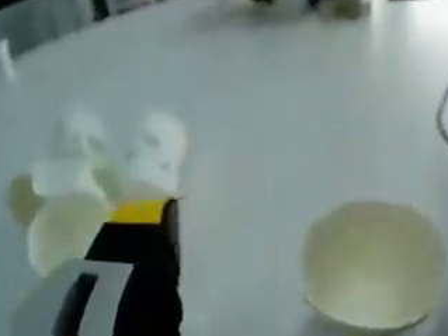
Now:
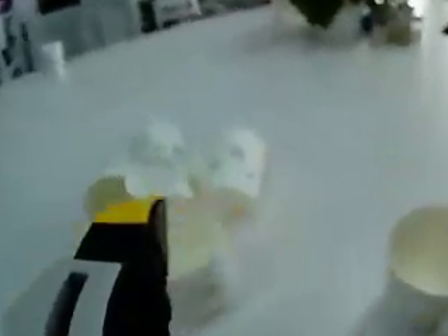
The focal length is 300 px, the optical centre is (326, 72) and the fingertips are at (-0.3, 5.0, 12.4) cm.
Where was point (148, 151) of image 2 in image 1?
[65, 143]
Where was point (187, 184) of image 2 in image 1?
[93, 178]
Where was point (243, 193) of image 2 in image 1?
[157, 185]
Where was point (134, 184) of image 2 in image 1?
[40, 181]
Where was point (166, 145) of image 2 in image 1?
[82, 136]
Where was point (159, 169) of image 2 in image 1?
[76, 163]
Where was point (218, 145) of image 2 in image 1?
[134, 133]
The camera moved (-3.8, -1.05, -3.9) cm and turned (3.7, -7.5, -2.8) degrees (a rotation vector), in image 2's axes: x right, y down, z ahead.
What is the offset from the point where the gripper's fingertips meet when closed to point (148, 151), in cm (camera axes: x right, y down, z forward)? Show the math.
Match in image 1: (65, 143)
Lens distortion: too large to triangulate
Depth by eye ≈ 27.4 cm
Right of the camera ≈ -19.2 cm
Down from the camera ≈ 8.4 cm
From the fingertips = (right, down, depth) − fingertips = (-19.2, 8.4, 27.4) − (-0.3, 5.0, 12.4) = (-18.9, 3.4, 15.0) cm
Would the fingertips close on that exact spot? no
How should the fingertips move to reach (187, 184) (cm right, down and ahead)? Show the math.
Match in image 1: (93, 178)
Lens distortion: too large to triangulate
Depth by eye ≈ 21.7 cm
Right of the camera ≈ -11.5 cm
Down from the camera ≈ 9.3 cm
From the fingertips = (right, down, depth) − fingertips = (-11.5, 9.3, 21.7) − (-0.3, 5.0, 12.4) = (-11.2, 4.3, 9.3) cm
Would the fingertips close on that exact spot? no
